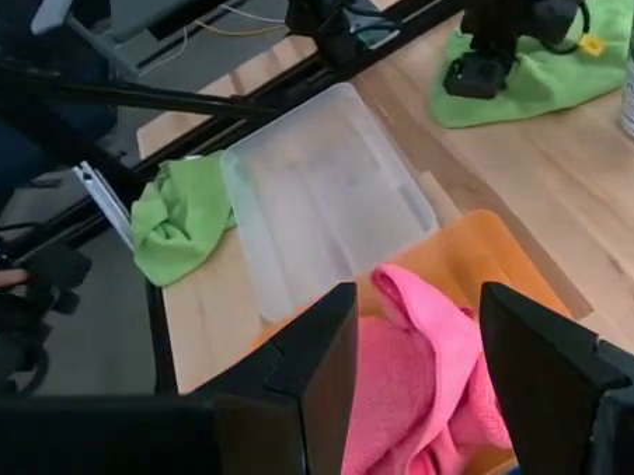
Query: Please estimate how far the pink towel located at <425, 418> lies from the green towel located at <183, 215>.
Result: About 41 cm.
Query: Could you tell me whether the green towel located at <183, 215> would fit into a gap 7.7 cm wide?
Result: No.
Query: Which has the larger depth value, the pink towel located at <425, 418> or the green towel located at <183, 215>?
Result: The green towel.
